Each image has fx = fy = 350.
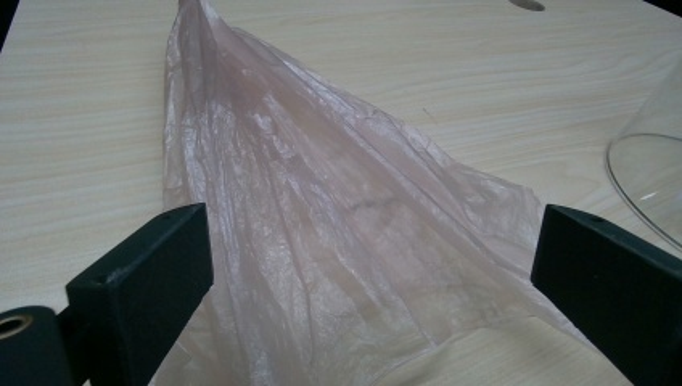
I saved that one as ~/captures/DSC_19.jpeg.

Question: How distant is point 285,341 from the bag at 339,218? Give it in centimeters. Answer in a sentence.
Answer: The real-world distance between the bag at 339,218 and point 285,341 is approximately 7.1 cm.

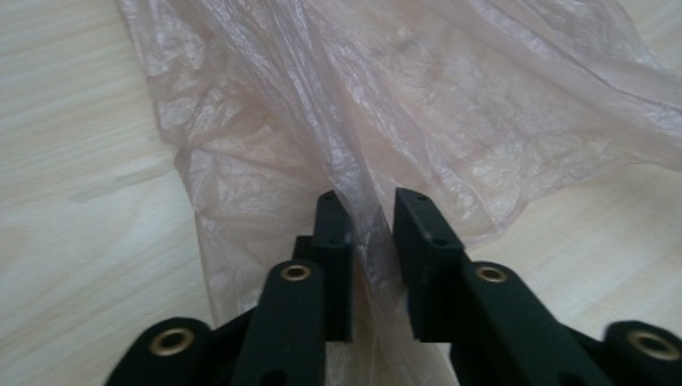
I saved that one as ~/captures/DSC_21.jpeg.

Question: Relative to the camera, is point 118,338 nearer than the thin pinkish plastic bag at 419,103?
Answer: Yes.

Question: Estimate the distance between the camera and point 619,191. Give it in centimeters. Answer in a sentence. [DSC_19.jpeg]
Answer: The camera's distance to point 619,191 comes out to 22.9 cm.

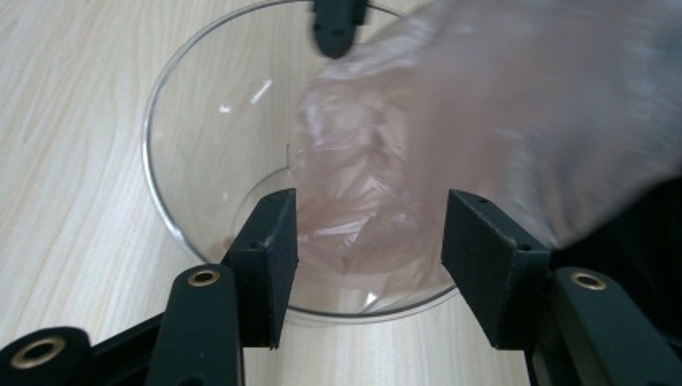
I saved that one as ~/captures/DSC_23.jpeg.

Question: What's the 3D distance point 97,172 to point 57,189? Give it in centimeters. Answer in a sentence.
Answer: A straight line from point 97,172 to point 57,189 would be 3.1 cm long.

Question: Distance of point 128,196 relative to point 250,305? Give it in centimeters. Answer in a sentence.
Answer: The Euclidean distance from point 250,305 to point 128,196 measures 26.9 cm.

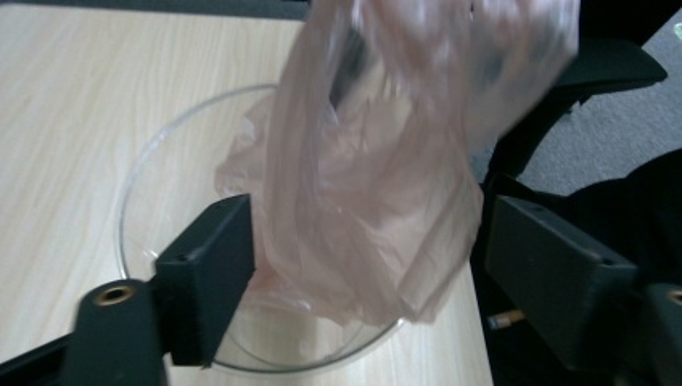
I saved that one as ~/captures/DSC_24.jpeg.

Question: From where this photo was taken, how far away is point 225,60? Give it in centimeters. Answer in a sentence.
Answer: The distance between the lens and point 225,60 is 45.5 cm.

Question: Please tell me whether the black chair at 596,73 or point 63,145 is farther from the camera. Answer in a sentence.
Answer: Between the black chair at 596,73 and point 63,145, the one lying at greater depth is the black chair at 596,73.

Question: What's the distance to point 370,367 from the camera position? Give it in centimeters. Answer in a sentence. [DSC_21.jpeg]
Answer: Measured from the camera, point 370,367 is 8.8 cm away.

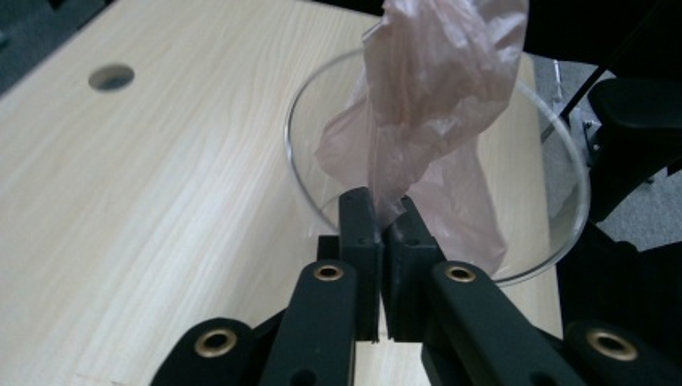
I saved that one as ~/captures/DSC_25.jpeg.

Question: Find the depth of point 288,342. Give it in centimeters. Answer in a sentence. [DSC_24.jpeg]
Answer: In camera coordinates, point 288,342 has a depth of 29.1 cm.

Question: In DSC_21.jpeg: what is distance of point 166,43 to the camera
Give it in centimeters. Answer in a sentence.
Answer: Point 166,43 appears at a camera distance of 13.3 cm.

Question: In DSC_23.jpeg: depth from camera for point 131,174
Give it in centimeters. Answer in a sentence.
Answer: Measured from the camera, point 131,174 is 29.8 cm away.

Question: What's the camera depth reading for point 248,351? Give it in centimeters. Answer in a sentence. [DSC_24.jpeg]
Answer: The camera's distance to point 248,351 comes out to 28.6 cm.

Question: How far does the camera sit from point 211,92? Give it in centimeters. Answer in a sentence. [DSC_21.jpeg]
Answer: Measured from the camera, point 211,92 is 12.3 cm away.

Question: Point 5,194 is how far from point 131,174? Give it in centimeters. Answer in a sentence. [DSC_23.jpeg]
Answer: distance from point 131,174 to point 5,194 is roughly 9.2 cm

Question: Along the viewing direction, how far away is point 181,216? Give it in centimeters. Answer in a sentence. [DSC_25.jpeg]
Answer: Point 181,216 lies at roughly 32.4 cm from the camera.

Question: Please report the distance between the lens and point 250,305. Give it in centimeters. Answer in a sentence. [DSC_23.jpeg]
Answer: The depth at point 250,305 is 7.3 cm.

